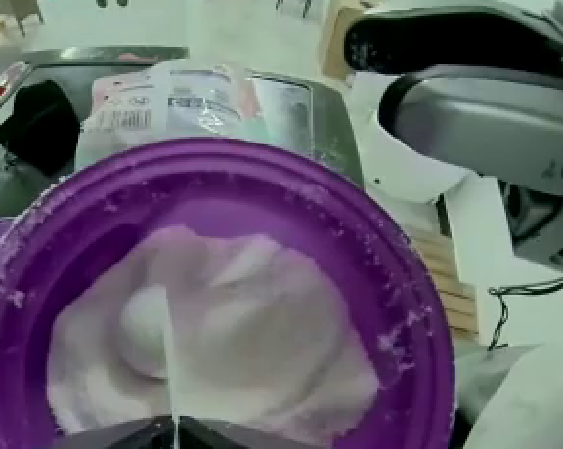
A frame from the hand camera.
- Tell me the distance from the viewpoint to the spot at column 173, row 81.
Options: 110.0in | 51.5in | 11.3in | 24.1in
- 11.3in
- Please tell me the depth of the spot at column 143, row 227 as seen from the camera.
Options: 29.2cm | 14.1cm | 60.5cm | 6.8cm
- 14.1cm
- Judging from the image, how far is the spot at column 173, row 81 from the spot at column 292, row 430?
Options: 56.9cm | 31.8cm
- 31.8cm
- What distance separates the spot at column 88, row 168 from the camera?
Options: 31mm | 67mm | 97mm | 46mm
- 97mm
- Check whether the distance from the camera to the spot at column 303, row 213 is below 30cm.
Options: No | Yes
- Yes
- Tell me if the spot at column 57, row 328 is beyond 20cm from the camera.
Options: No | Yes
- No
